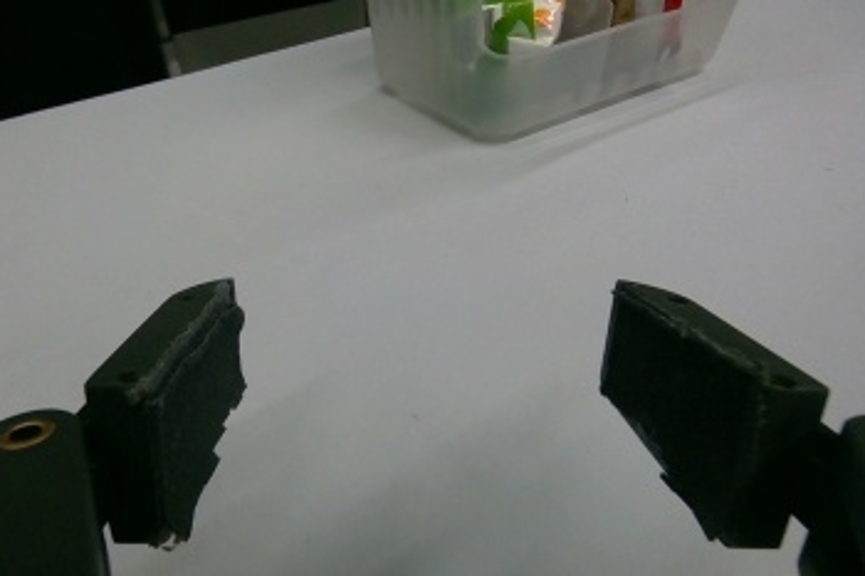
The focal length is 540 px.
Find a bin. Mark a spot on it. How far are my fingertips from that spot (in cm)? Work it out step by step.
Where the fingertips would meet: at (421, 315), depth ≈ 11.4 cm
Bin: at (544, 58), depth ≈ 27.8 cm
Forward = object depth − fingertip depth = 27.8 − 11.4 = 16.4 cm
Right of the fingertips ≈ 7.9 cm
Down from the fingertips ≈ -12.3 cm
Straight-line distance = √(forward² + right² + down²) = √(16.4² + 7.9² + (-12.3)²) = 22.0 cm
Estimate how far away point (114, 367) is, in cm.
7.1
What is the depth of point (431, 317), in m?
0.205
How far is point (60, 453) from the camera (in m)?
0.061
